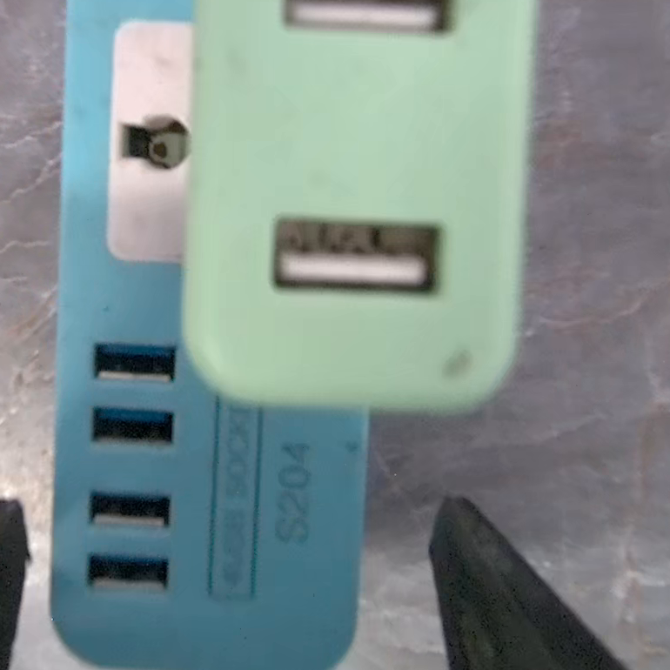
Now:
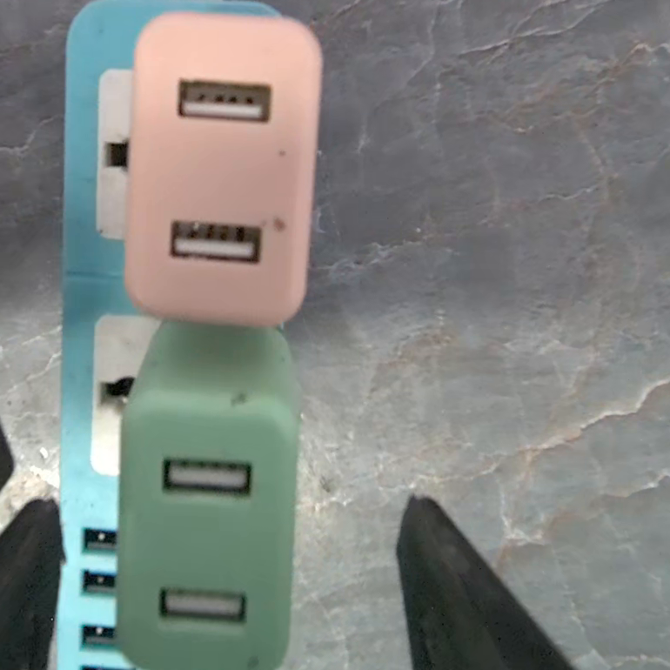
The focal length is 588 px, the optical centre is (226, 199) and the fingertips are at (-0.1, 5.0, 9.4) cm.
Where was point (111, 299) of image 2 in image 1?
out of view
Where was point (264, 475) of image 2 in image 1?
out of view
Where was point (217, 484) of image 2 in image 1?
[384, 22]
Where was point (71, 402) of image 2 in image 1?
[78, 152]
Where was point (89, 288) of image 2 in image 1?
out of view
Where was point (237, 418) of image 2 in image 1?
out of view
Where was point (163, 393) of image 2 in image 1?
out of view
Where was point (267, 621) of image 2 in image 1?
[480, 285]
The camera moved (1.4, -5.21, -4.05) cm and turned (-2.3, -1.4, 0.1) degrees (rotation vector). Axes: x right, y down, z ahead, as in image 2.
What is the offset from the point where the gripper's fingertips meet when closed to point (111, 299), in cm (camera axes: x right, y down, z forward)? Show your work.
Same point in image 1: out of view, so can't triangulate
Estimated depth ≈ 12.8 cm
Right of the camera ≈ -2.5 cm
Down from the camera ≈ 2.0 cm
From the fingertips = (right, down, depth) - fingertips = (-2.5, 2.0, 12.8) - (-0.1, 5.0, 9.4) = (-2.4, -3.0, 3.4) cm
If I closed now, would that point be between the fingertips? no
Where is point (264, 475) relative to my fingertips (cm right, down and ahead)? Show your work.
Same point in image 1: out of view, so can't triangulate
Estimated depth ≈ 8.2 cm
Right of the camera ≈ 0.5 cm
Down from the camera ≈ 3.6 cm
From the fingertips = (right, down, depth) - fingertips = (0.5, 3.6, 8.2) - (-0.1, 5.0, 9.4) = (0.6, -1.4, -1.2) cm
If I closed now, would that point be between the fingertips? no
